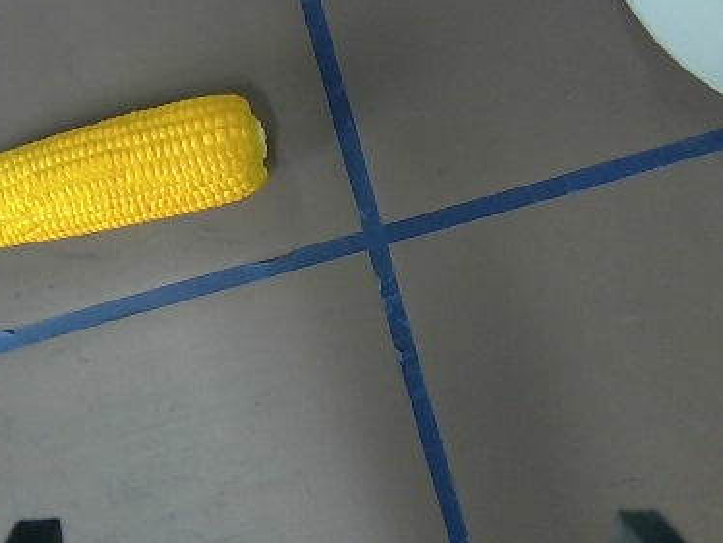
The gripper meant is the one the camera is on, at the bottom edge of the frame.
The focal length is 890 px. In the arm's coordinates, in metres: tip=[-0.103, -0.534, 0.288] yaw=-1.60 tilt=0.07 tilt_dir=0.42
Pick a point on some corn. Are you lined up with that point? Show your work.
Corn: pixel (184, 157)
Spot straight below the gripper: (303, 302)
Gap right in the image ≈ -0.052 m
Gap up in the image ≈ 0.073 m
Image right, in the arm's axes = (cos(yaw), sin(yaw)) = (cos(-1.60), sin(-1.60)) = (-0.029, -1.000)
Image up, in the arm's axes = (-sin(yaw), cos(yaw)) = (1.000, -0.029)
Move = gap right × image right + gap up × image up = -0.052 × (-0.029, -1.000) + 0.073 × (1.000, -0.029) = (0.075, 0.050) m
Target = tip + move = (-0.103, -0.534) + (0.075, 0.050) = (-0.028, -0.484) m
Distance to move = √(0.075² + 0.050²) = 0.090 m
Lined up (within 0.02 m)? 0.090 ≥ 0.02, so no
